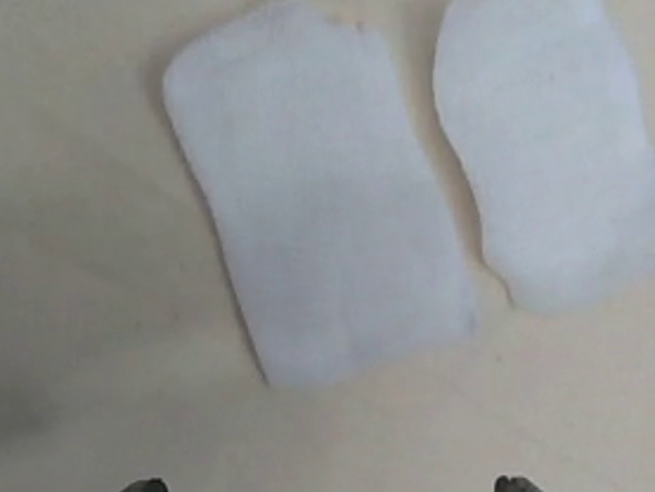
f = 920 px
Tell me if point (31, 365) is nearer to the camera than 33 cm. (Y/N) Y
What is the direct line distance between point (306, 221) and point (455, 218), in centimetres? 3.5 cm
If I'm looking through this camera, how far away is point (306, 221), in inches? 7.1 in
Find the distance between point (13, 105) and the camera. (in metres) 0.152 m
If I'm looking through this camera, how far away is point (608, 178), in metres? 0.206 m
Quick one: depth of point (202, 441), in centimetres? 18.3 cm
